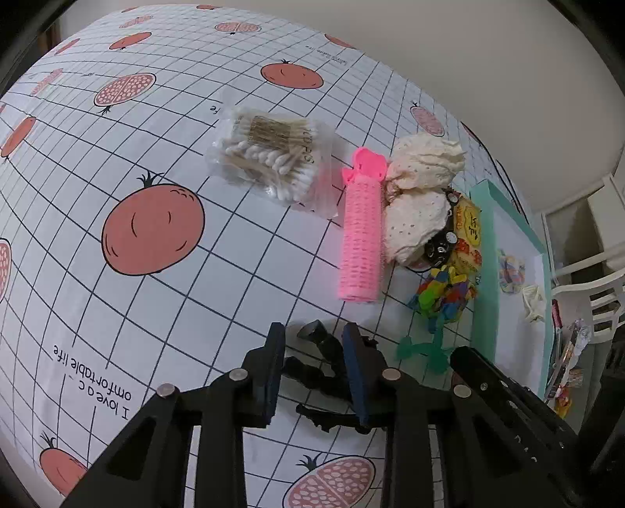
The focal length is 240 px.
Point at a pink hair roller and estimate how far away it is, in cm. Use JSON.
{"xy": [361, 263], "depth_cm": 13.4}
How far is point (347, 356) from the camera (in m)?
0.10
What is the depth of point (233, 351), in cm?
12.0
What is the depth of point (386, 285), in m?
0.16
